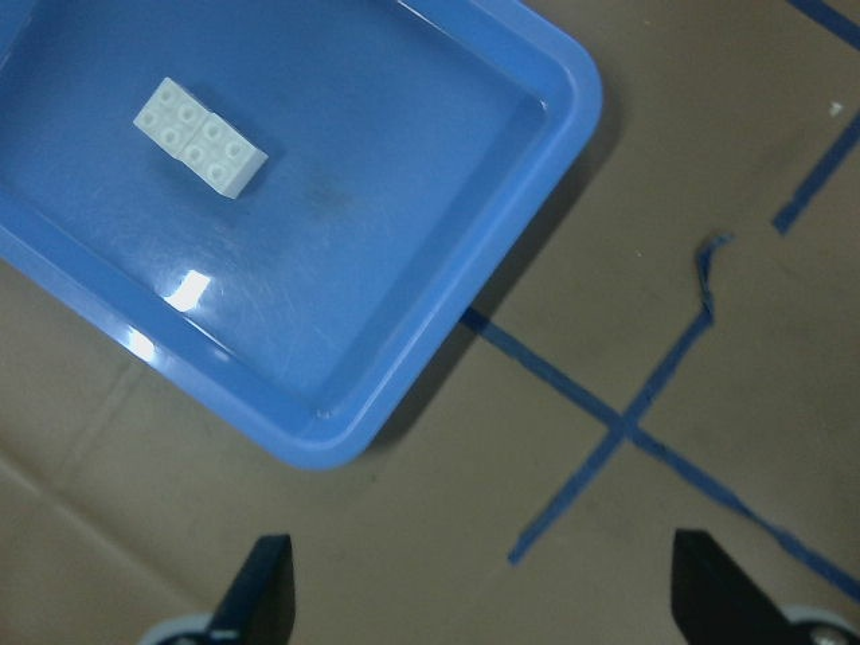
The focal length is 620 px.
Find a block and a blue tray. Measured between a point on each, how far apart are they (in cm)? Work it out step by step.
Block: pixel (175, 120), depth ≈ 34.1 cm
Blue tray: pixel (419, 124), depth ≈ 34.8 cm
Offset in the image plane ≈ 13.4 cm
Depth offset = 34.8 - 34.1 = 0.7 cm
Total distance = √(offset in the image plane² + depth offset²) = √(13.4² + 0.7²) = 13.4 cm
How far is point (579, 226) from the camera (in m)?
0.344
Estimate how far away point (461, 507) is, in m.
0.359
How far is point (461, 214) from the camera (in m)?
0.349
